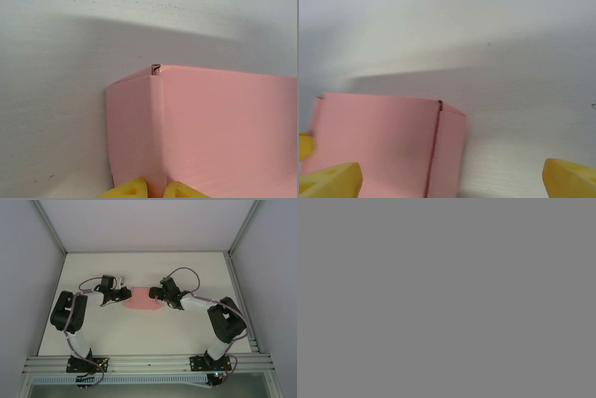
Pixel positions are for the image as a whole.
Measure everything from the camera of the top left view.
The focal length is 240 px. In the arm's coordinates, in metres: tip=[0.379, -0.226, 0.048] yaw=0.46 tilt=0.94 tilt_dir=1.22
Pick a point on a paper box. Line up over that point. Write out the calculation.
Paper box: at (227, 141)
Going straight down, the gripper lands at: (122, 184)
Gap right in the picture ≈ 0.040 m
Gap up in the picture ≈ 0.019 m
Picture right, in the arm's axes = (cos(yaw), sin(yaw)) = (cos(0.46), sin(0.46)) = (0.896, 0.444)
Picture up, in the arm's axes = (-sin(yaw), cos(yaw)) = (-0.444, 0.896)
Move = gap right × picture right + gap up × picture up = 0.040 × (0.896, 0.444) + 0.019 × (-0.444, 0.896) = (0.027, 0.035) m
Goal = tip + move = (0.379, -0.226) + (0.027, 0.035) = (0.406, -0.191) m
Length of the move = √(0.027² + 0.035²) = 0.044 m
Lined up already (within 0.02 m)? 0.044 ≥ 0.02, so no
